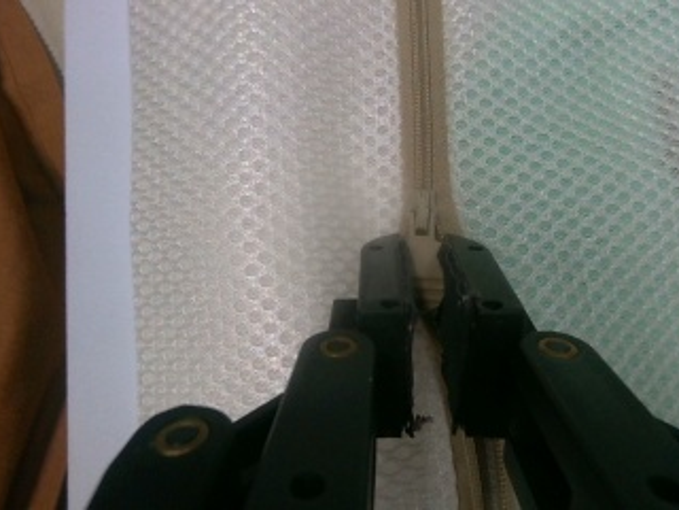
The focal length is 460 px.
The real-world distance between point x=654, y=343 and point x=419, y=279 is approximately 0.073 m.
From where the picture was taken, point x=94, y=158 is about 0.133 m away.
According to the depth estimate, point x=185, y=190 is 0.129 m from the camera.
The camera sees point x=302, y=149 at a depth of 0.127 m.
